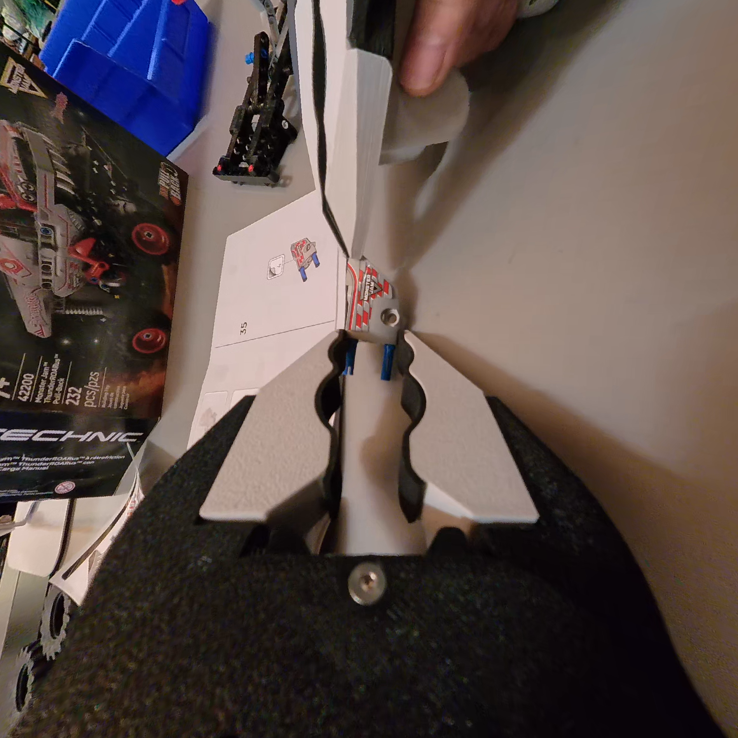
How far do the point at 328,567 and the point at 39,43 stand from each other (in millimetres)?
5226

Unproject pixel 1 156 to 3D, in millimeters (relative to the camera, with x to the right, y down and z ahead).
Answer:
(-248, -144, 211)

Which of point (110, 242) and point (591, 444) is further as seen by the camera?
point (110, 242)

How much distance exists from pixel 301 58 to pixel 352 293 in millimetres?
101

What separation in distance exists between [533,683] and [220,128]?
17.07 inches

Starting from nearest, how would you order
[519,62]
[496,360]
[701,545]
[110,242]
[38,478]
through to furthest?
1. [701,545]
2. [496,360]
3. [519,62]
4. [38,478]
5. [110,242]

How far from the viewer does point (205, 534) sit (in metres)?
0.061

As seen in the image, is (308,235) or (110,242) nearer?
(308,235)

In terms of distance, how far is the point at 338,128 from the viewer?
109mm

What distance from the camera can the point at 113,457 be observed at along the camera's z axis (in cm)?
25.9

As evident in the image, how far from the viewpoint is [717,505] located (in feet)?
0.292

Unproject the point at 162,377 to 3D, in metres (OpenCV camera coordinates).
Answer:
(-0.179, 0.008, 0.271)

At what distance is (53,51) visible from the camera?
422 mm

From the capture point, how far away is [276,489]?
0.225 feet

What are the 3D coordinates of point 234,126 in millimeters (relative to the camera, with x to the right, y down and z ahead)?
(-108, -195, 251)

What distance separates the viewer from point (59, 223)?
0.230 m

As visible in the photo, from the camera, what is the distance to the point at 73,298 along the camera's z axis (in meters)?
0.229

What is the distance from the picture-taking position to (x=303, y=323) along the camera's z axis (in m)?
0.194

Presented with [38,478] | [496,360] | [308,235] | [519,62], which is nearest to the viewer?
[496,360]

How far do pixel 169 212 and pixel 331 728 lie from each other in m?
0.385

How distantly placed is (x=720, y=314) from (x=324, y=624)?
13.7cm

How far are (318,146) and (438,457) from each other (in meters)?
0.130

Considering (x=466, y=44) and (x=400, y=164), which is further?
(x=400, y=164)
